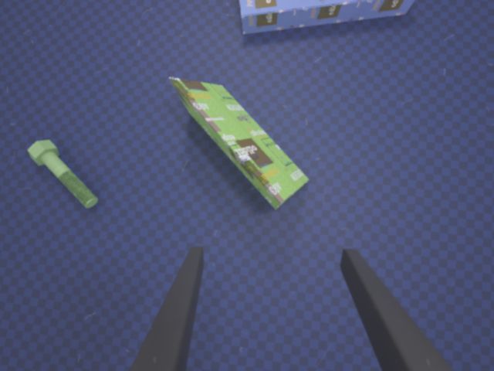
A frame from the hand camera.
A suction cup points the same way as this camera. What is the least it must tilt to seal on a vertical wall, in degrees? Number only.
81
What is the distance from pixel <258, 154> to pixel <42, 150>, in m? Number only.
0.25
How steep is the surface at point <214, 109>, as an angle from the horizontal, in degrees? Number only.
59
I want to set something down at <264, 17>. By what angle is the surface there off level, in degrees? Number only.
88
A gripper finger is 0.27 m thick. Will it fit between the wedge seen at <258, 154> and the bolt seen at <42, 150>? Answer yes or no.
no
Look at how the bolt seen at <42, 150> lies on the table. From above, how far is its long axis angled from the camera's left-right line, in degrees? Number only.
44
